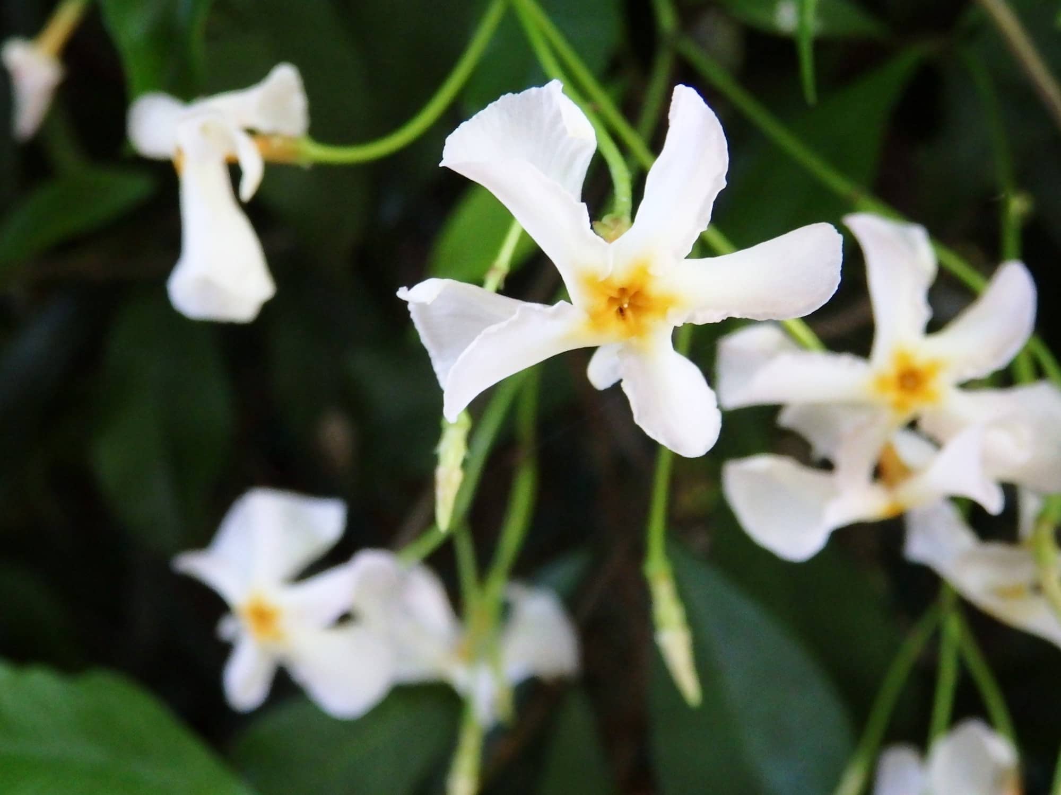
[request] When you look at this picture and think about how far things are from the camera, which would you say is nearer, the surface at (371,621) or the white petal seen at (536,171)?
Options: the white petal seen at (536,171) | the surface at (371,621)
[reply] the white petal seen at (536,171)
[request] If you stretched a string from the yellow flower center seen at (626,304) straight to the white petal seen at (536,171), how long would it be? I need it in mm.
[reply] 10 mm
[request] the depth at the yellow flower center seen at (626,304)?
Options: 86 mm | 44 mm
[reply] 86 mm
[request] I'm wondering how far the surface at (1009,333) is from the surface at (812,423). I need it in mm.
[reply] 14 mm
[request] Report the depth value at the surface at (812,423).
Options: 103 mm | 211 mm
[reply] 103 mm
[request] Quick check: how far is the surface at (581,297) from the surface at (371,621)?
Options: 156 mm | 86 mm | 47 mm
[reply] 47 mm
